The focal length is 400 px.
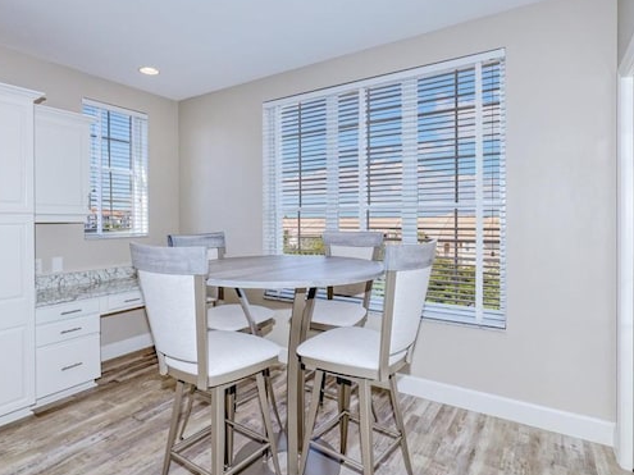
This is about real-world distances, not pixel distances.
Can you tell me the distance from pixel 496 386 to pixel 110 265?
3.45 meters

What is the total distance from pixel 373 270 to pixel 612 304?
154 centimetres

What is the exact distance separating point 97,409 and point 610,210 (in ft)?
11.7

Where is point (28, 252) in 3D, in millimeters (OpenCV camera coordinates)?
(-1971, 105, 2646)

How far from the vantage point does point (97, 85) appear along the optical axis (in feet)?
12.1

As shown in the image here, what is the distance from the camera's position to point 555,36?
257cm

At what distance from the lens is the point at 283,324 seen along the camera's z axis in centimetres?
380

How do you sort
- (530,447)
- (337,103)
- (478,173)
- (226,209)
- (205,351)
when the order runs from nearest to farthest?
(205,351) < (530,447) < (478,173) < (337,103) < (226,209)

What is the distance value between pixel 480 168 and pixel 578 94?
0.67 m

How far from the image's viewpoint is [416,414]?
9.32 ft

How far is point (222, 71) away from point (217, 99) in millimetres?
579

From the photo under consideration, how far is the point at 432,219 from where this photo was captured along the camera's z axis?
3.07 m

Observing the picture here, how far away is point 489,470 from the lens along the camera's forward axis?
221 cm

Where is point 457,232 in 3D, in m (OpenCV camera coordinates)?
(1.01, -0.04, 2.98)

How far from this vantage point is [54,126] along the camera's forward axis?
3.03 m

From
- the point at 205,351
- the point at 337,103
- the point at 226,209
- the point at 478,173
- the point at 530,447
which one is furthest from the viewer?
the point at 226,209

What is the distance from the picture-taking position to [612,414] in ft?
8.11

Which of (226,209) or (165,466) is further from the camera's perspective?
(226,209)

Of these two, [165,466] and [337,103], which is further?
[337,103]

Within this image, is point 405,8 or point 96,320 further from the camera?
point 96,320

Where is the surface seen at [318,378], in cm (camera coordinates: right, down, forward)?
(0, 64, 185)

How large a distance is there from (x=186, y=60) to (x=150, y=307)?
253 cm

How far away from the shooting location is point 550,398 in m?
2.64
